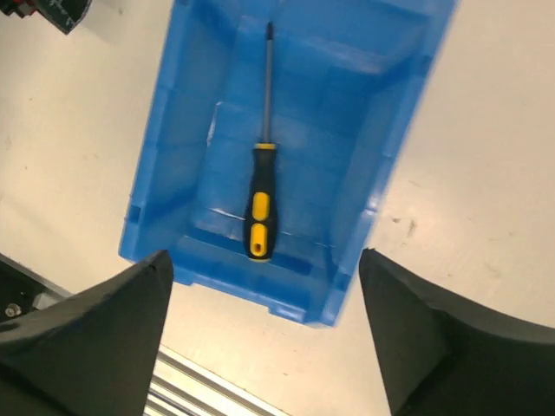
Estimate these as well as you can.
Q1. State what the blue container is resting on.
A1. A pale, flat surface.

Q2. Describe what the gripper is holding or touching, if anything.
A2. The gripper isn't holding anything; its jaws are open.

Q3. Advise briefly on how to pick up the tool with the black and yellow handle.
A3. Grip it across the handle.

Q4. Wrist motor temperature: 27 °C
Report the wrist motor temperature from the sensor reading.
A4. The wrist motor temperature is 27 °C.

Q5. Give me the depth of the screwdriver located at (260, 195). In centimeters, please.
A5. 32.7 cm or so.

